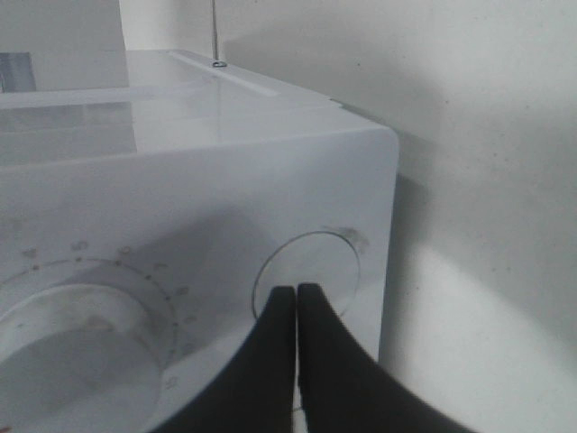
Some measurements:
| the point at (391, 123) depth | 6.3 inches. |
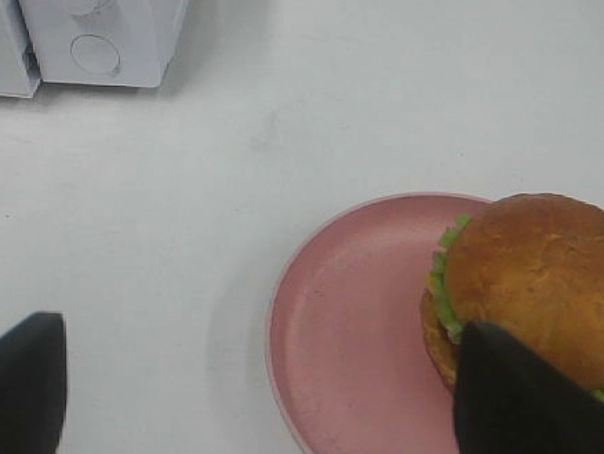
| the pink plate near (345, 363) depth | 15.1 inches. |
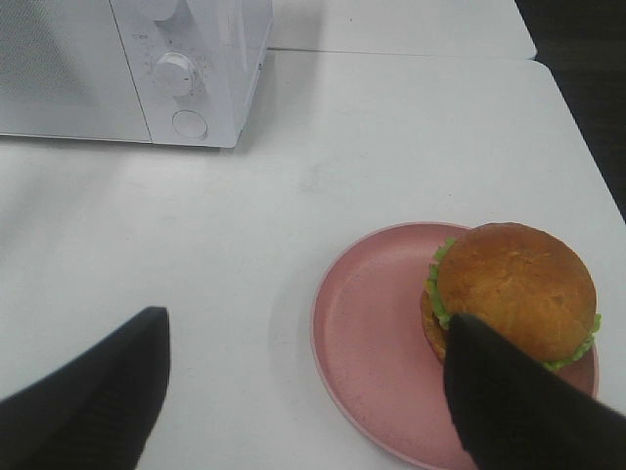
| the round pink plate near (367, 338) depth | 15.0 inches. |
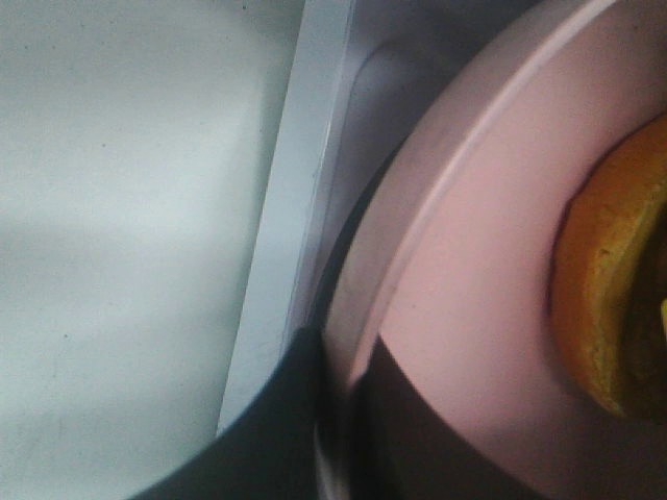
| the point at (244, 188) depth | 8.3 inches. |
